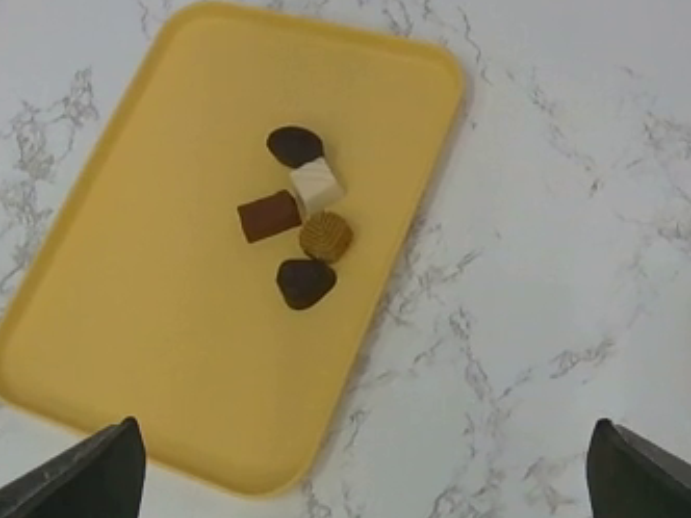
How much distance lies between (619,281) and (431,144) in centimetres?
14.3

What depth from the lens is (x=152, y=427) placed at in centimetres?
46.5

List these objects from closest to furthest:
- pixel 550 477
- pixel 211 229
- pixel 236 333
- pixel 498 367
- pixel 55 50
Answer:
pixel 550 477, pixel 498 367, pixel 236 333, pixel 211 229, pixel 55 50

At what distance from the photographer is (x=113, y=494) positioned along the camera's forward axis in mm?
132

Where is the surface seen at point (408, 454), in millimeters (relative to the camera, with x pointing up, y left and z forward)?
(-106, -35, 432)

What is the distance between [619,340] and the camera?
1.438 feet

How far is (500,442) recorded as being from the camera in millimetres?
426

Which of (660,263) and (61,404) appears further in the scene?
(61,404)

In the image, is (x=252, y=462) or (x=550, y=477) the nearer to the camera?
(x=550, y=477)

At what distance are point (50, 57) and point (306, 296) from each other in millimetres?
290

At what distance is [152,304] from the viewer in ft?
1.640

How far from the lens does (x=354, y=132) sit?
527 millimetres

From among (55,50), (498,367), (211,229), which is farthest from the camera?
(55,50)

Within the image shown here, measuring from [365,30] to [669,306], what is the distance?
0.876ft

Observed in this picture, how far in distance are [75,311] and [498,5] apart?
339 mm

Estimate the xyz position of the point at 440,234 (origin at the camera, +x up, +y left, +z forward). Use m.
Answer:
(0.014, -0.057, 0.488)

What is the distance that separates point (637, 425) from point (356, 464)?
151mm

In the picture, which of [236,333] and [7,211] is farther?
[7,211]

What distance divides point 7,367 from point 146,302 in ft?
0.310

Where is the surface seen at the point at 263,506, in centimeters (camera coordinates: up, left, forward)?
(-13.6, 4.5, 43.5)

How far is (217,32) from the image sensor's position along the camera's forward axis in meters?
0.585

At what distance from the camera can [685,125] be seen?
488mm

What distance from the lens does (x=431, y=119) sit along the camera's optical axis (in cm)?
52.0
